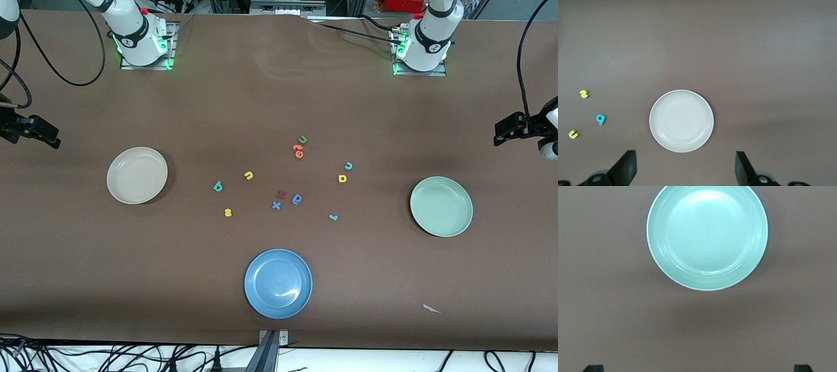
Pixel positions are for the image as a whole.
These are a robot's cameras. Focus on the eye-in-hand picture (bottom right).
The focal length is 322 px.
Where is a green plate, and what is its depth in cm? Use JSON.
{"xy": [707, 231], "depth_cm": 54.1}
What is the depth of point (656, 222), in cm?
52.7
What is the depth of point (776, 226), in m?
0.547
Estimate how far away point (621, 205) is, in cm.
53.9
